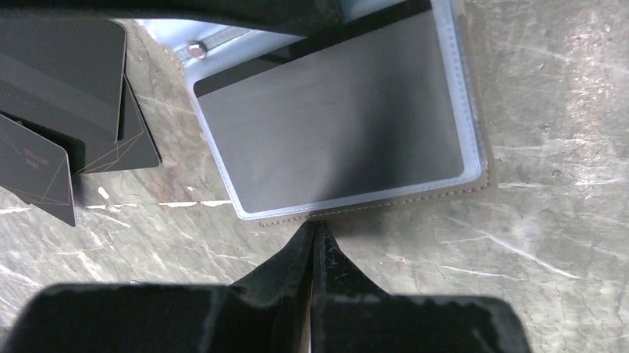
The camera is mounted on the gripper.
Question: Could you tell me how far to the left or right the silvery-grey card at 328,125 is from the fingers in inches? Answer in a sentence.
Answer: The lateral move that lines the hand up with the silvery-grey card at 328,125 is 0.2 inches to the right.

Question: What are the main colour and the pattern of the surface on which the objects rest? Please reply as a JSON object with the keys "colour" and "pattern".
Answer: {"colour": "grey", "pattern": "marble-like streaks"}

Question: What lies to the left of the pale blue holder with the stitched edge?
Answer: Dark, flat cards with rounded corners and thin line patterns lie to the left of the holder.

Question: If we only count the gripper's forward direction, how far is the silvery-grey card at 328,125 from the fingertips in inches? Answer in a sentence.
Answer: Depth-wise, along the approach, the silvery-grey card at 328,125 lies in front of the fingers by 0.3 inches.

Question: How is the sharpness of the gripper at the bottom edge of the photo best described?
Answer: The gripper appears somewhat blurred and out of focus, particularly towards the bottom edge.

